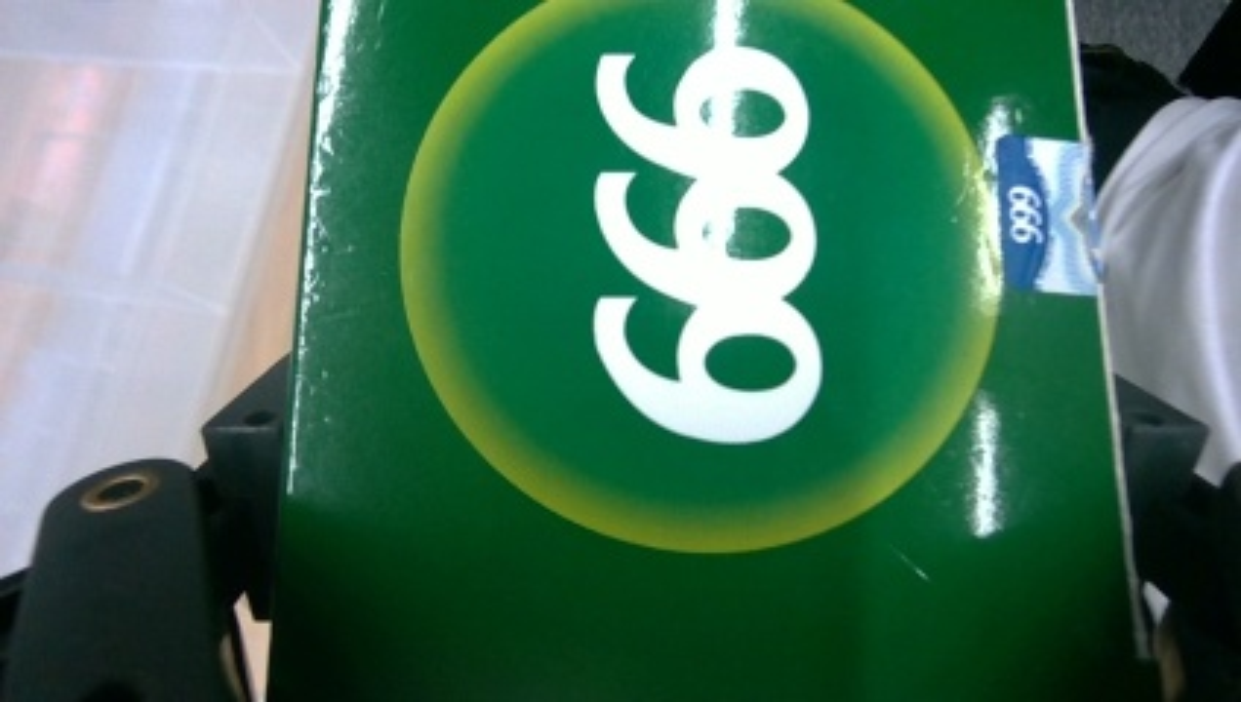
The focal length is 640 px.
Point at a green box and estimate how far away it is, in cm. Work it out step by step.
Pixel: (703, 460)
Opposite edges: (297, 351), (1101, 351)
Size in the image = 1101 - 297 = 804 px
Actual size ~ 9.0 cm
Depth = focal length * actual size / size in the image = 640 * 9.0 / 804 = 7.2 cm
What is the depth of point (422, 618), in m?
0.066
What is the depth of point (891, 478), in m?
0.068
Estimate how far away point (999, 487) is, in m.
0.068
